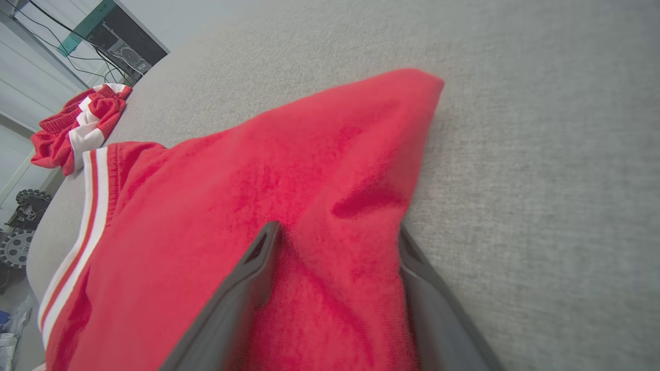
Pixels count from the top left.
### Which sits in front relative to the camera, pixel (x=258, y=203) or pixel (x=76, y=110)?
pixel (x=258, y=203)

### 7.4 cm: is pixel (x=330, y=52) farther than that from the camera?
yes

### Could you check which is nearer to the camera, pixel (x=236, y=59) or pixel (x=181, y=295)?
pixel (x=181, y=295)

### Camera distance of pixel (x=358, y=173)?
8.2 cm

